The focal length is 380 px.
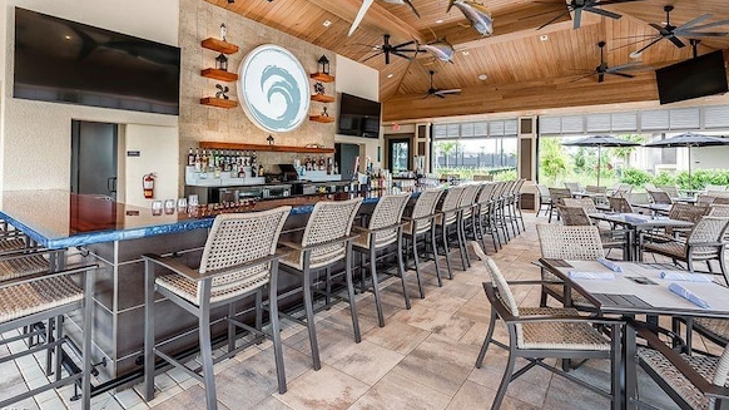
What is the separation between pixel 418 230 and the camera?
13.4 feet

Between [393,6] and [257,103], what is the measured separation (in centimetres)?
322

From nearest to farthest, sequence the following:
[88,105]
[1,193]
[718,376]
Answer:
1. [718,376]
2. [1,193]
3. [88,105]

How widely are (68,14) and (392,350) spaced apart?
17.0 ft

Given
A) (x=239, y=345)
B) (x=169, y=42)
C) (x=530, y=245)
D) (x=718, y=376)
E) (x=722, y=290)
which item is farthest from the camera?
(x=530, y=245)

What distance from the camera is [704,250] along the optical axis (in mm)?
4226

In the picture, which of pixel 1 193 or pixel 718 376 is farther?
pixel 1 193

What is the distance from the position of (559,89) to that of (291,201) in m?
9.08

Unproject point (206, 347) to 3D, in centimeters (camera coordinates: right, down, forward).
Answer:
(-78, 70, 186)

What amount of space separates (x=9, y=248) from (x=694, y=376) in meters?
3.88

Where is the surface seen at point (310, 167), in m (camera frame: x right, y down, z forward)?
(-1.15, -0.79, 7.95)

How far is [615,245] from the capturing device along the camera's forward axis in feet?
15.9

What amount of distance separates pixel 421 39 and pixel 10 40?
7.22 meters

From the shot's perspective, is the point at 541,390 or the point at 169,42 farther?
the point at 169,42

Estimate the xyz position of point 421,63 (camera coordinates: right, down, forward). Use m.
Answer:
(1.59, -3.97, 10.63)

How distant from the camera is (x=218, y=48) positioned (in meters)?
5.78

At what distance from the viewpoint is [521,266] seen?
5.33 metres

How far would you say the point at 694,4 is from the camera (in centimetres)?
593

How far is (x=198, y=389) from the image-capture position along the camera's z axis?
223cm

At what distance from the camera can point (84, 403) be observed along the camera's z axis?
5.92 feet

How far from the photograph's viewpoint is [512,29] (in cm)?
765

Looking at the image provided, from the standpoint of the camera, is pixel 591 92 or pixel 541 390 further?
pixel 591 92

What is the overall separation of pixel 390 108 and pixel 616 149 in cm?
707
